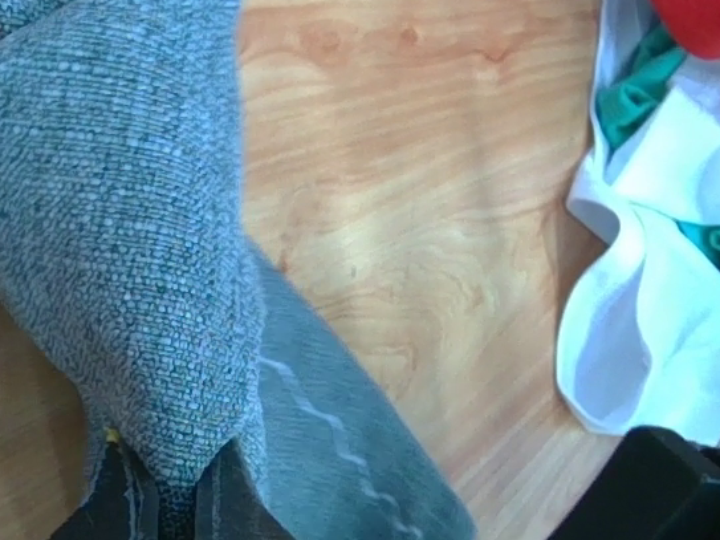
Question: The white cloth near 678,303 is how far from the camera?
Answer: The camera is 37.7 centimetres from the white cloth near 678,303.

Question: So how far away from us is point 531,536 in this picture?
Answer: Maybe 33.2 centimetres.

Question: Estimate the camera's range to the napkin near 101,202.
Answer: It's about 11.9 centimetres away.

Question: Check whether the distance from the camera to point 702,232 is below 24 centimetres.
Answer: Nope.

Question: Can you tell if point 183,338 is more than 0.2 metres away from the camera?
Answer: Nope.

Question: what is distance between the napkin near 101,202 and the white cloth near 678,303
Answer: ~30.5 centimetres

